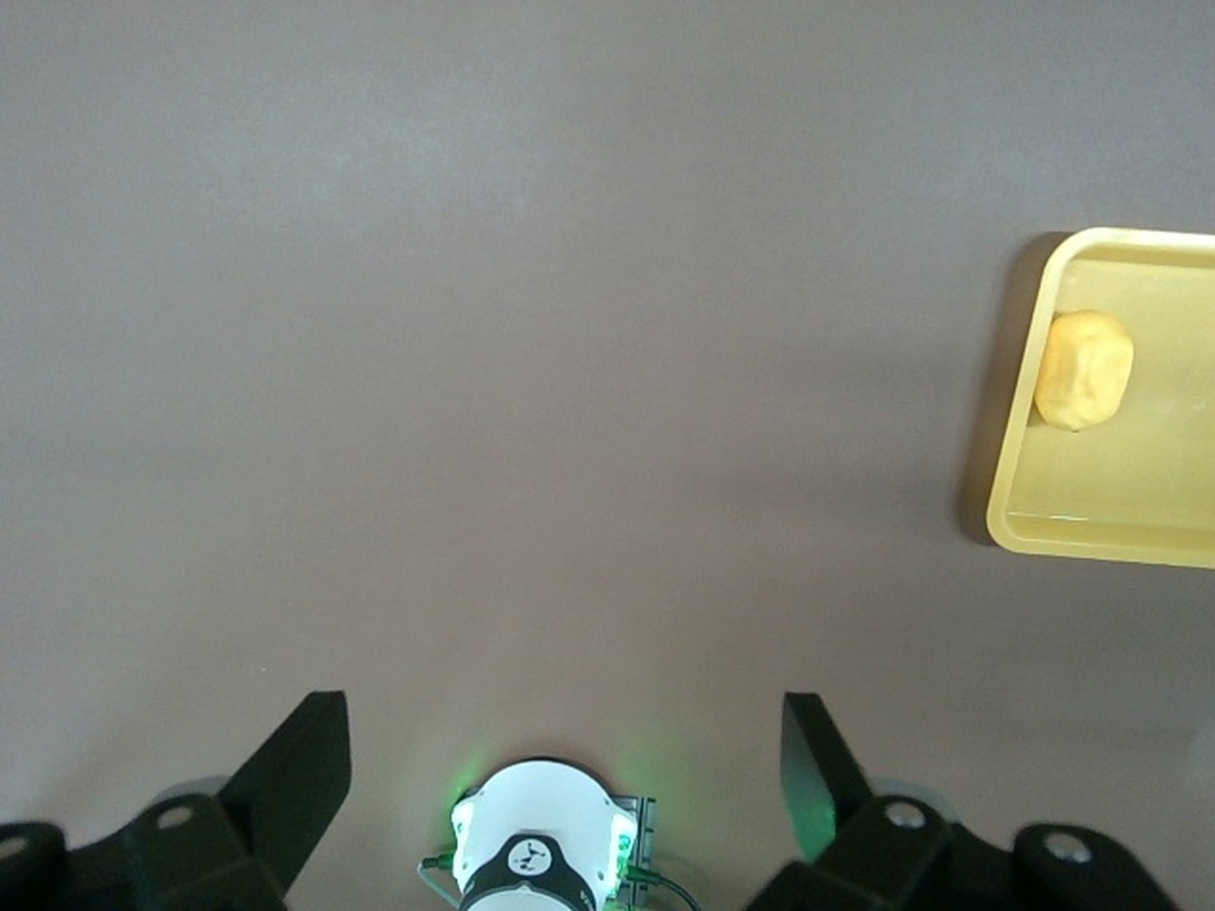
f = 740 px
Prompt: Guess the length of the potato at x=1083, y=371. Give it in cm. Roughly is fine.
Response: 9 cm

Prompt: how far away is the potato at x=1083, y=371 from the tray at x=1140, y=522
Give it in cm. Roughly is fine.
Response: 17 cm

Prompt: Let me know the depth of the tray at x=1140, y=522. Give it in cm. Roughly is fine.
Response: 62 cm

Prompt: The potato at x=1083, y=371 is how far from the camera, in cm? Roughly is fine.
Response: 55 cm

